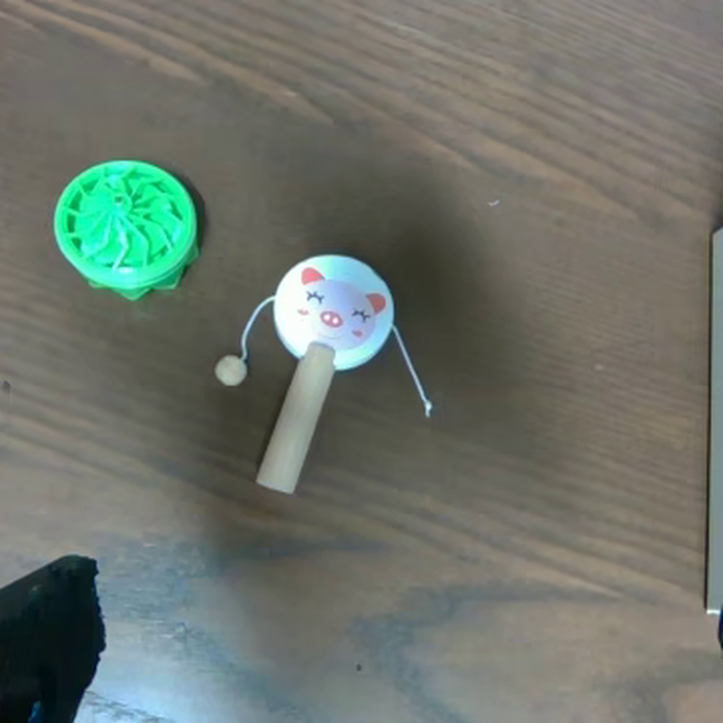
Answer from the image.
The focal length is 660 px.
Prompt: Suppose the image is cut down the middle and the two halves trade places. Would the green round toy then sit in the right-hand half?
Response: yes

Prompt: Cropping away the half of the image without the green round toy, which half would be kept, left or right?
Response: left

